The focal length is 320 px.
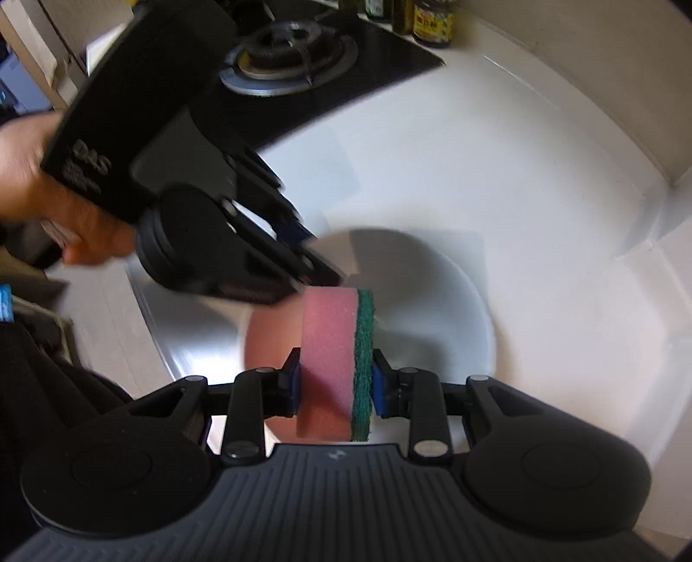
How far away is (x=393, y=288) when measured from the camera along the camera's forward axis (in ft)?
0.83

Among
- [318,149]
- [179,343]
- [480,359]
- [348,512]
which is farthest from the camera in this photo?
[318,149]

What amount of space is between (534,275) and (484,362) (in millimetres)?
128

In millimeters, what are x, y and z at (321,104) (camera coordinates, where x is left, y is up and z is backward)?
(23, 212, -351)

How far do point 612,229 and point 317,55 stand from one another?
0.44 m

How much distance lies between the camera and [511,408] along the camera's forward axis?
0.07 metres

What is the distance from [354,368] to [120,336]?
4.279 feet

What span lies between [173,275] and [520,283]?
0.28 meters

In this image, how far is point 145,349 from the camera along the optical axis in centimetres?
102.6

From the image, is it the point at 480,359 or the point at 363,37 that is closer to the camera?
the point at 480,359

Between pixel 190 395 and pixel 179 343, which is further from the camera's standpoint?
pixel 179 343

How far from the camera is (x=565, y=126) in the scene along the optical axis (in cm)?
33.3

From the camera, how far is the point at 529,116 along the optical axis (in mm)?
339

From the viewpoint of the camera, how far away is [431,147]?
32.4cm

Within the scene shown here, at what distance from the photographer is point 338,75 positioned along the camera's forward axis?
366mm

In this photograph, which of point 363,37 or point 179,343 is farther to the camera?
point 363,37

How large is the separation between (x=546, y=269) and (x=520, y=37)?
349 mm

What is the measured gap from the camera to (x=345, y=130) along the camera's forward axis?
1.109 feet

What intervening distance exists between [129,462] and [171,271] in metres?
0.08

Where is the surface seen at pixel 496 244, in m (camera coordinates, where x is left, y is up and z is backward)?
(-0.151, 0.033, -0.283)

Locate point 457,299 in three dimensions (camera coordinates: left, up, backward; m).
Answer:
(-0.086, -0.015, -0.224)

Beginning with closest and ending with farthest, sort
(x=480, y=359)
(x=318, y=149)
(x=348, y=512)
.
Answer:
(x=348, y=512)
(x=480, y=359)
(x=318, y=149)

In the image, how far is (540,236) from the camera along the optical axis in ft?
0.93
